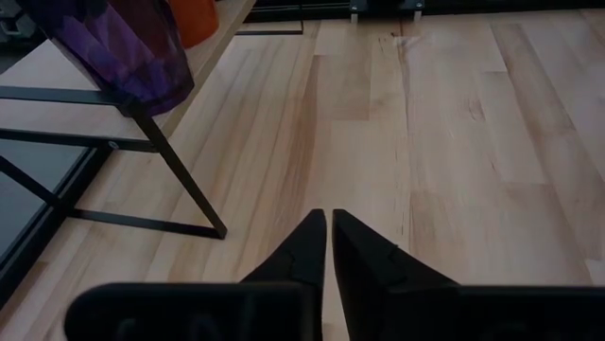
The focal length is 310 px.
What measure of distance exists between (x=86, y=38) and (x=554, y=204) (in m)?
0.402

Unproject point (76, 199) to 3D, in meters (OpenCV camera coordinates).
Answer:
(-0.275, 0.031, 0.364)

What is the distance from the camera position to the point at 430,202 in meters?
0.312

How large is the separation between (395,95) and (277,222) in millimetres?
242

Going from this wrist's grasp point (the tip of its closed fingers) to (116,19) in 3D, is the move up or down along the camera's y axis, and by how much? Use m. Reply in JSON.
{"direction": "up", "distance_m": 0.106}

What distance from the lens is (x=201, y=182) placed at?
1.193 feet

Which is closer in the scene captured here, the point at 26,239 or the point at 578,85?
the point at 26,239

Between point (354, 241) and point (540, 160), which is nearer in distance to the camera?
point (354, 241)

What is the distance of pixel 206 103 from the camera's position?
458 millimetres

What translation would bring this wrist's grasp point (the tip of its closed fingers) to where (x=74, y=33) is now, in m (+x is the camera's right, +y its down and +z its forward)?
(-0.138, -0.096, 0.058)

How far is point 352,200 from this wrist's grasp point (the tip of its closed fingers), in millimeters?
219

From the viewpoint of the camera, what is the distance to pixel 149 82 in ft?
0.657

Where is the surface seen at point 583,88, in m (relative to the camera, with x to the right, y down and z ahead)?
(0.354, -0.107, 0.385)

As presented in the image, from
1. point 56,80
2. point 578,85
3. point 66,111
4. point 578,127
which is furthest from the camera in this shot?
point 578,85

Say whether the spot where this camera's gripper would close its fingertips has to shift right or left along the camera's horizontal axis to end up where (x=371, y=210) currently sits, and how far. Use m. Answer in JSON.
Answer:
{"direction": "right", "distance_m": 0.059}

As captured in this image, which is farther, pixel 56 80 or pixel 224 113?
pixel 224 113

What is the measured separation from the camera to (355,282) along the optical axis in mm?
76

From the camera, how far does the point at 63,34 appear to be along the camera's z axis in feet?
0.550

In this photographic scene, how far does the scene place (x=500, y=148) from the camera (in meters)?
0.343

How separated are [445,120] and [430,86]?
0.069 m

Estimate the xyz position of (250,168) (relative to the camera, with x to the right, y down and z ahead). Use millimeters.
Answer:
(-66, -6, 368)

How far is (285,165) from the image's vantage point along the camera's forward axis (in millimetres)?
365

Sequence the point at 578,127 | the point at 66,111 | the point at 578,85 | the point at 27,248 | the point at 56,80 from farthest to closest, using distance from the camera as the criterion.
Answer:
the point at 578,85 → the point at 578,127 → the point at 27,248 → the point at 56,80 → the point at 66,111

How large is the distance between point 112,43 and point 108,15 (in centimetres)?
1.5

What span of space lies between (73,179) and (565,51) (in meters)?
0.679

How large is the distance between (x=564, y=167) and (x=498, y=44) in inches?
9.33

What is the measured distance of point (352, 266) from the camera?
78 mm
